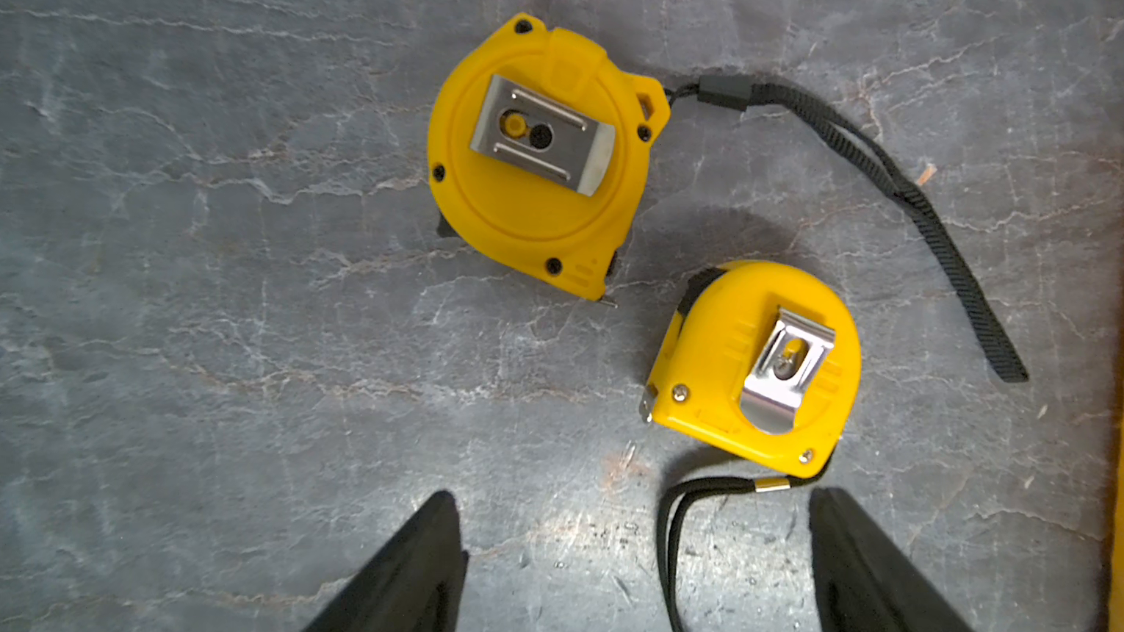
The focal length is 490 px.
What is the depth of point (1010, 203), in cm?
17.5
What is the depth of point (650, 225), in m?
0.159
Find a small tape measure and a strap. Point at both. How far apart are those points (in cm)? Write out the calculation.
Small tape measure: at (546, 126), depth ~ 12.6 cm
Strap: at (718, 90), depth ~ 15.4 cm
Difference across the image ~ 5.2 cm
Depth difference = 15.4 - 12.6 = 2.8 cm
Total distance = sqrt(difference across the image**2 + depth difference**2) = sqrt(5.2**2 + 2.8**2) = 5.9 cm
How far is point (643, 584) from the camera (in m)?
0.162
